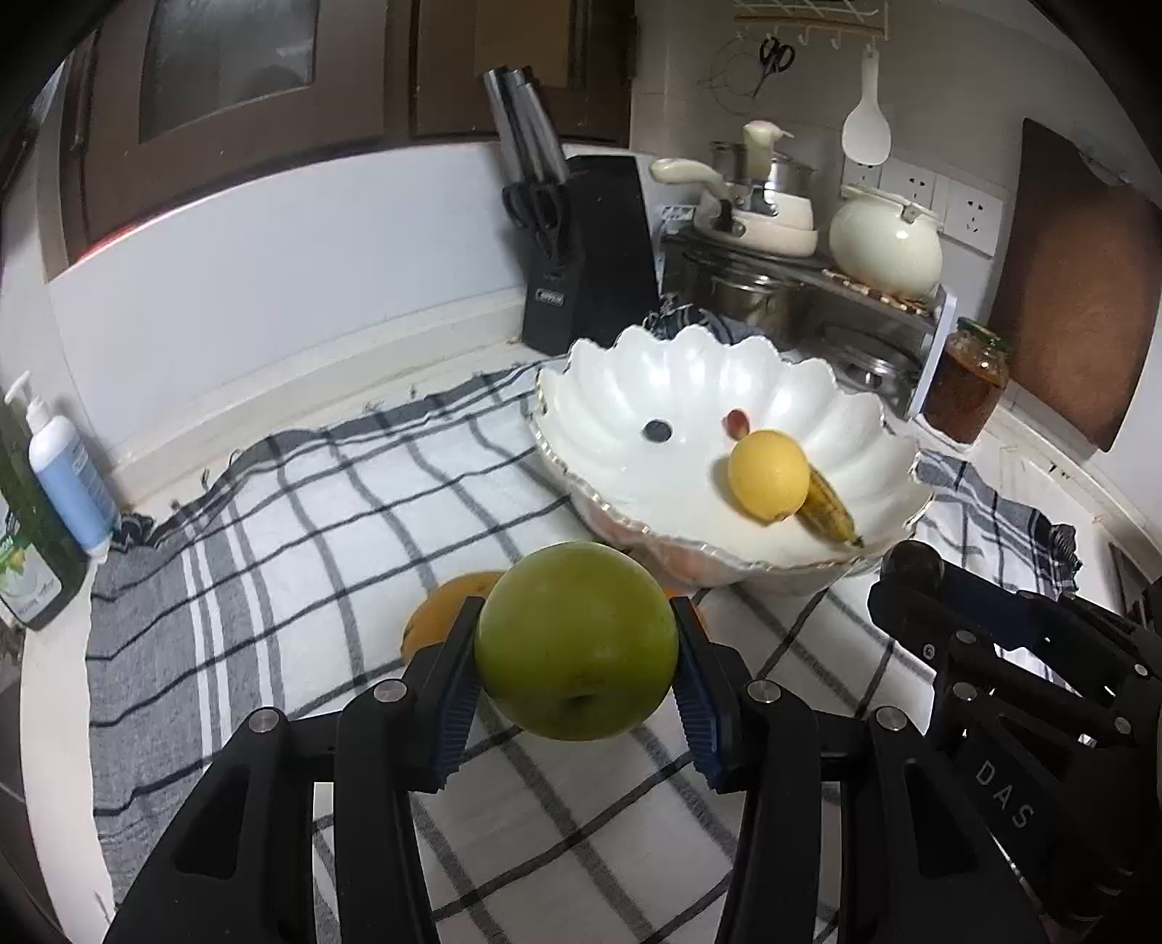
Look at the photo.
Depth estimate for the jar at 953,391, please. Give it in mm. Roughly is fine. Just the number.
381
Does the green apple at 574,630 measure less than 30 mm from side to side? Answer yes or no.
no
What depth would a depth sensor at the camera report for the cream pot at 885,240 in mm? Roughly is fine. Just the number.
366
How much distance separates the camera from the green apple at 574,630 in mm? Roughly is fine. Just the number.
86
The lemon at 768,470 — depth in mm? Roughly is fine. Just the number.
262
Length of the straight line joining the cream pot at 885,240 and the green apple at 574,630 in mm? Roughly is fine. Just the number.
560
